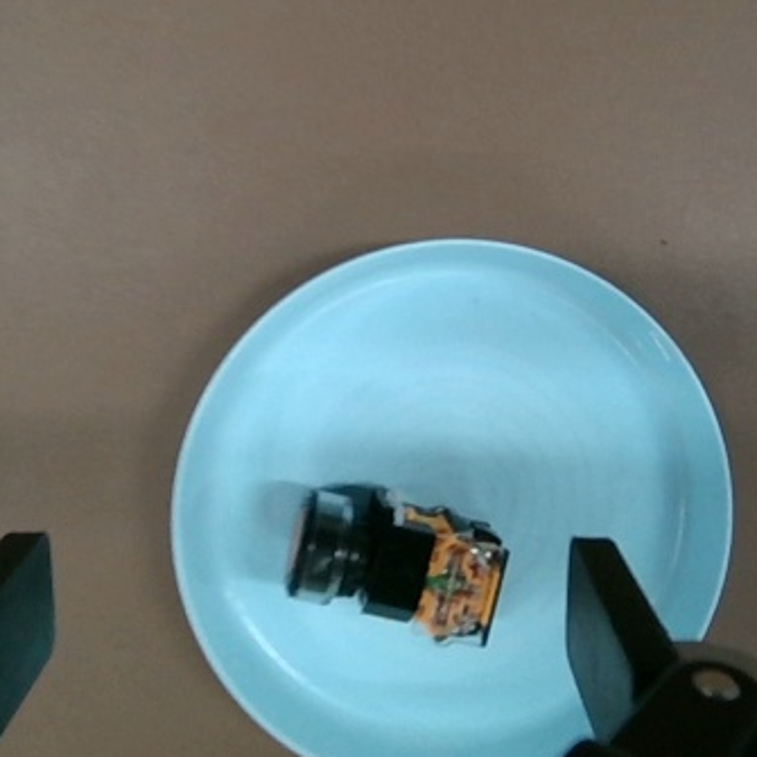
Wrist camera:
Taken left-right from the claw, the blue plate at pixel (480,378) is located 2.0 inches to the right.
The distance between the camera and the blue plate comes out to 12.0 inches.
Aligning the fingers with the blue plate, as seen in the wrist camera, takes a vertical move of 0.3 inches up.
